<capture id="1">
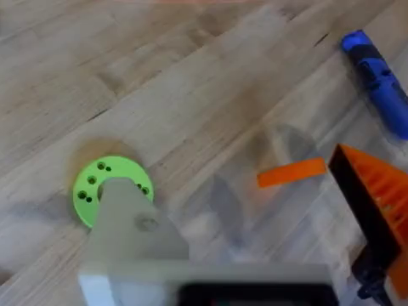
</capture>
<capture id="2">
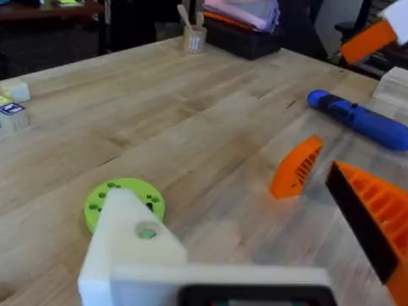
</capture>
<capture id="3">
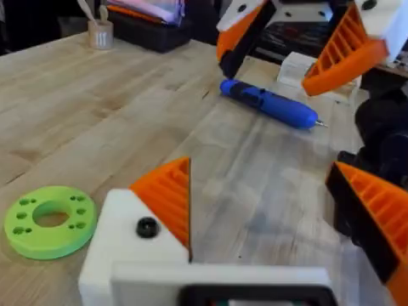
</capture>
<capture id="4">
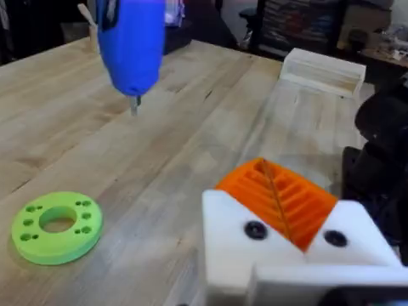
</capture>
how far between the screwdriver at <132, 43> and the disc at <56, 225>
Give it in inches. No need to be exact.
~9 inches.
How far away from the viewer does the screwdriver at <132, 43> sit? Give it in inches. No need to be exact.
~7 inches.
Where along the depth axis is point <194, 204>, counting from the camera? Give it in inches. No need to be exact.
~15 inches.
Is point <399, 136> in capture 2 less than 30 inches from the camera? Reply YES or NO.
YES.
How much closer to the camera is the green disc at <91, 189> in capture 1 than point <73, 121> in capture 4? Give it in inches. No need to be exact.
6 inches.
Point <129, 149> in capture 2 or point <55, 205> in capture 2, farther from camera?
Point <129, 149> in capture 2.
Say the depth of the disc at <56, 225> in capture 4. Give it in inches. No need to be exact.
~13 inches.
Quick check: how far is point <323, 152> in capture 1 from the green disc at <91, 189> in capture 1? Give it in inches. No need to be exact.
~14 inches.
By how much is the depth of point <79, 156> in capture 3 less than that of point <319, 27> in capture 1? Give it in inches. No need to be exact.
8 inches.
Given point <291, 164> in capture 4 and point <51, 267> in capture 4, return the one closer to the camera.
Point <51, 267> in capture 4.
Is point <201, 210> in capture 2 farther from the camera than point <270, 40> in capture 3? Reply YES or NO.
NO.
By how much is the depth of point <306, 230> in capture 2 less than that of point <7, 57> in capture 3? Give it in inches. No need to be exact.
9 inches.
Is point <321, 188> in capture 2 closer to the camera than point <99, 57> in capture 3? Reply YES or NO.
YES.
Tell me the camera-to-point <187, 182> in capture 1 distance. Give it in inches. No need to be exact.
~16 inches.
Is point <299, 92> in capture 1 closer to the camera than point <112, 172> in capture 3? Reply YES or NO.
NO.
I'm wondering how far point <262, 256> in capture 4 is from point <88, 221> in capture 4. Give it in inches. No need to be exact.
~10 inches.
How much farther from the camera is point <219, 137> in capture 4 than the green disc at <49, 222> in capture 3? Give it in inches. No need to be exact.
8 inches.
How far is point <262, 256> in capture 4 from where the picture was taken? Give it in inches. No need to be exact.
~4 inches.
